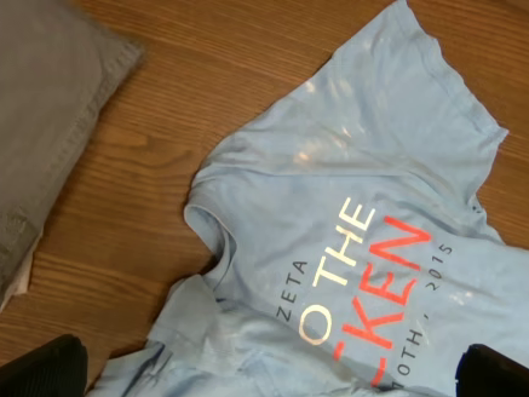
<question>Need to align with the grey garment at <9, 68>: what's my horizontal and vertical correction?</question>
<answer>181 millimeters to the left; 48 millimeters up</answer>
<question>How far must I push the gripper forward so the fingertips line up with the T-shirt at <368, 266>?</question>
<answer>257 millimeters</answer>
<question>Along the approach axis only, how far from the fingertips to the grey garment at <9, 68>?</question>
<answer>211 millimeters</answer>
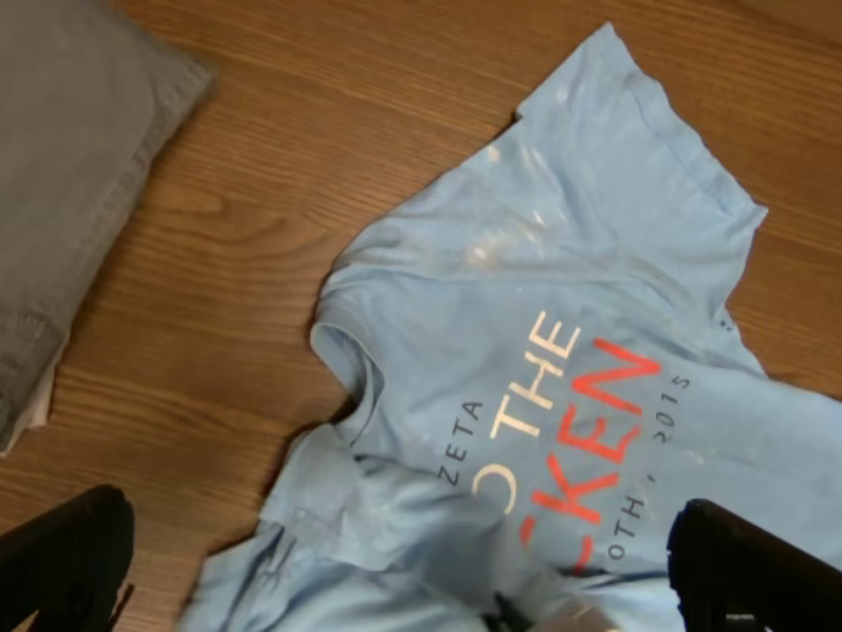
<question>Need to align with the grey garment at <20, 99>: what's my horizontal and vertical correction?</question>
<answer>181 millimeters to the left; 48 millimeters up</answer>
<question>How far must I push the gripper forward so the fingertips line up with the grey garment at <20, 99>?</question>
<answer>211 millimeters</answer>
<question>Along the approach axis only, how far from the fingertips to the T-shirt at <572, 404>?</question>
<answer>254 millimeters</answer>
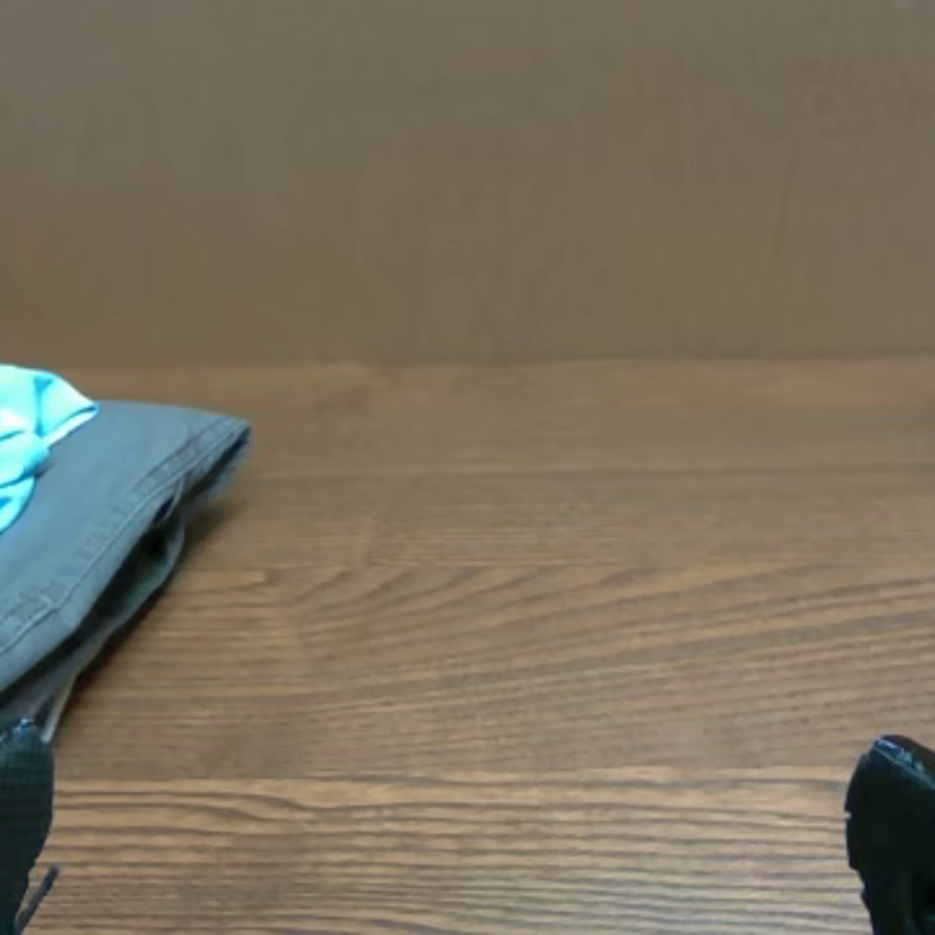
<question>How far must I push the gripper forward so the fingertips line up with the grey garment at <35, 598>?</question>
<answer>173 millimeters</answer>
